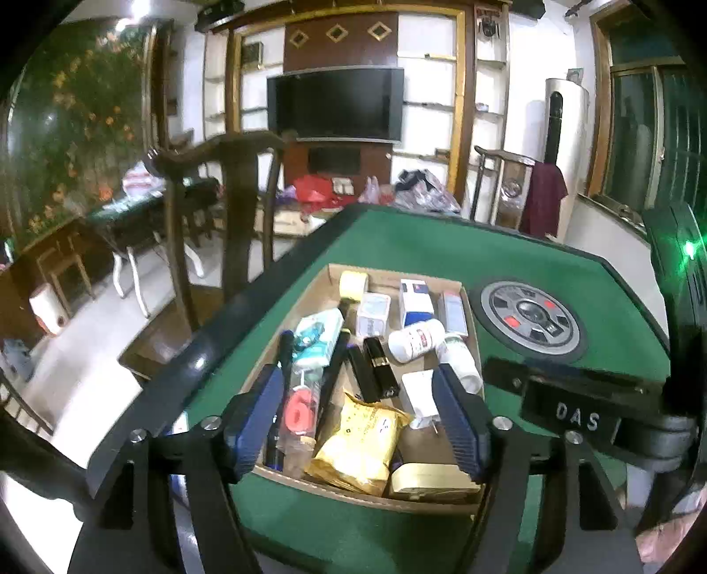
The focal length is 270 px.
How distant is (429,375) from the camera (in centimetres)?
24.1

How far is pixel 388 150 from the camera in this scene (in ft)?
6.576

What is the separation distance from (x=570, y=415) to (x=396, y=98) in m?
2.278

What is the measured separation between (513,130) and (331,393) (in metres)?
2.278

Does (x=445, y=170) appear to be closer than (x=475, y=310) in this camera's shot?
No

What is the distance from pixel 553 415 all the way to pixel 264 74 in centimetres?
292.6

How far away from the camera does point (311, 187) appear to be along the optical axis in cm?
218.6

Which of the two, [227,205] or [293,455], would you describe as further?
[227,205]

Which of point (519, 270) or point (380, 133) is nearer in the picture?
point (519, 270)

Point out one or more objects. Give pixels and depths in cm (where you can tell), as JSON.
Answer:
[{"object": "black lipstick tube", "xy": [380, 367], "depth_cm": 25.7}, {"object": "dark wooden chair", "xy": [239, 212], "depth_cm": 47.1}, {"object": "shallow cardboard box", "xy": [469, 305]}, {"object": "yellow snack pack", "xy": [360, 442], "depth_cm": 17.6}]

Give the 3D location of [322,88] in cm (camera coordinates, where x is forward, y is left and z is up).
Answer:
(172.9, 26.1, 174.5)

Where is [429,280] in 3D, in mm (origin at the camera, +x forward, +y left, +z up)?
(369, -105, 27)

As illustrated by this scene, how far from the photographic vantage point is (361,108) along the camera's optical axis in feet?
5.847

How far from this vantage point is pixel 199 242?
226.4 centimetres

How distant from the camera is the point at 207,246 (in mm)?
2267

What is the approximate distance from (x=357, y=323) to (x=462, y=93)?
2.193 meters

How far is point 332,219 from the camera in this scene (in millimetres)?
666

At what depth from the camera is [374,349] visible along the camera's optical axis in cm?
27.8
